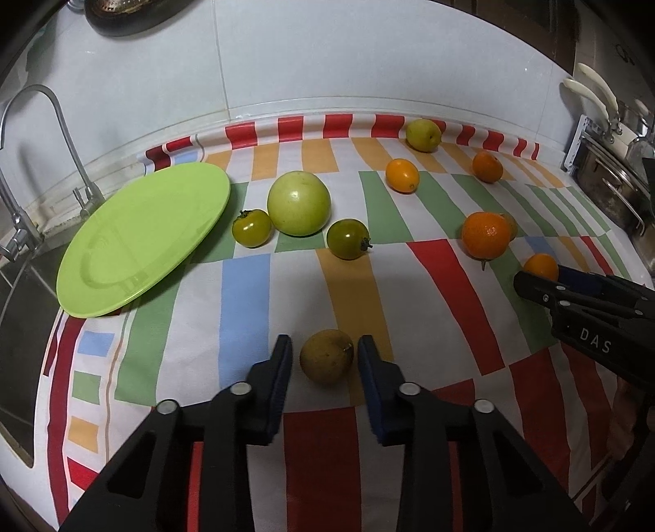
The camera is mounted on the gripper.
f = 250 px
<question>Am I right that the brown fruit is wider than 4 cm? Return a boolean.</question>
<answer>false</answer>
